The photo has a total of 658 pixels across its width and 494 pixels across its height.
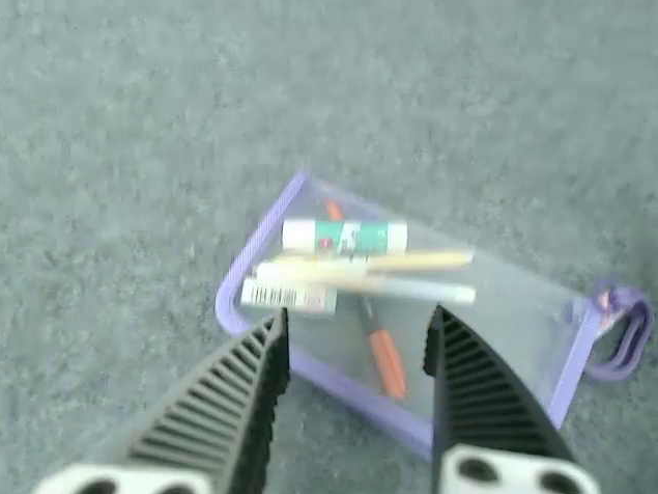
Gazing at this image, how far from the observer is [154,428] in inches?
3.37

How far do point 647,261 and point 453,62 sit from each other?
0.780ft

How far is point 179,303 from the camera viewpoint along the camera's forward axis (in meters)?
0.29

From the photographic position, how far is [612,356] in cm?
32.5

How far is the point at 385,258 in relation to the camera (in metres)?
0.30

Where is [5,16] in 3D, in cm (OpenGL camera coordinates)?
(-27.0, 19.3, -38.7)

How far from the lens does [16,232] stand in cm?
30.0

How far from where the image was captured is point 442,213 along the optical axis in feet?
1.18

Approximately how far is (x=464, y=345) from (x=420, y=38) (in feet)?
1.34

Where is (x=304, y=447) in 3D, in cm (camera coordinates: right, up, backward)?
(-1.4, -11.4, -26.7)

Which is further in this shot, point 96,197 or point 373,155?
point 373,155

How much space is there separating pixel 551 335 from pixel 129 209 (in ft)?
0.99

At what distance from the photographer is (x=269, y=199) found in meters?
0.34

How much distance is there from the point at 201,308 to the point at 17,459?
121mm

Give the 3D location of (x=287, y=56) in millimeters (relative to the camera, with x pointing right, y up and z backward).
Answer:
(-36, 167, -413)

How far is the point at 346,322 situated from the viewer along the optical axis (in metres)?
0.31

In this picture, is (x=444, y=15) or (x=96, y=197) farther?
(x=444, y=15)

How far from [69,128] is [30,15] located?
13.3 centimetres

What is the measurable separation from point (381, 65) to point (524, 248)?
20.5 cm

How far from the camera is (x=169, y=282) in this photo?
300 mm

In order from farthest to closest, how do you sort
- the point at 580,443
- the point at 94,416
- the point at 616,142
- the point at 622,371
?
the point at 616,142, the point at 622,371, the point at 580,443, the point at 94,416

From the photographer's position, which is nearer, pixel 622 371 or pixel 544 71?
pixel 622 371

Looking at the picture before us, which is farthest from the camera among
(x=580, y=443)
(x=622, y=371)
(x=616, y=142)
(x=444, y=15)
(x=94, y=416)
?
(x=444, y=15)
